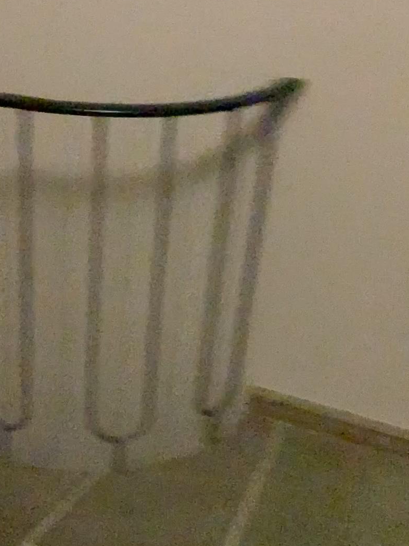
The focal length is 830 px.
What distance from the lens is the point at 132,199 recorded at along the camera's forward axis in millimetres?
2166

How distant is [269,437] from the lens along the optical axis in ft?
7.24

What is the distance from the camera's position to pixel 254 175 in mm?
2029

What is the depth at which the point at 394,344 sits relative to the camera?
2.10 m

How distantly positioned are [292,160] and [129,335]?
2.34ft

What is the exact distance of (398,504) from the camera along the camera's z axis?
2011 mm

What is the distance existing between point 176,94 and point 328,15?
40 centimetres

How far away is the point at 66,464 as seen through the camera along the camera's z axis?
103 inches

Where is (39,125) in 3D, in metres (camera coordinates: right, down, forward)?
(-0.43, -0.38, 2.15)

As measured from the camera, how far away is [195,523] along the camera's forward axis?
1891 millimetres

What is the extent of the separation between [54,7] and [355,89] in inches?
29.3

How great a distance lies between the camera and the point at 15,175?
2.24 m

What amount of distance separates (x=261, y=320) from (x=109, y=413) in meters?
0.61

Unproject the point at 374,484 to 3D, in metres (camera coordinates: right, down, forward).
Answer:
(0.42, 0.52, 2.06)

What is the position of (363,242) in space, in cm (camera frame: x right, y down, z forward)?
(38, -7, 201)

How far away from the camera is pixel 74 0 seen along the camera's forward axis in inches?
77.7
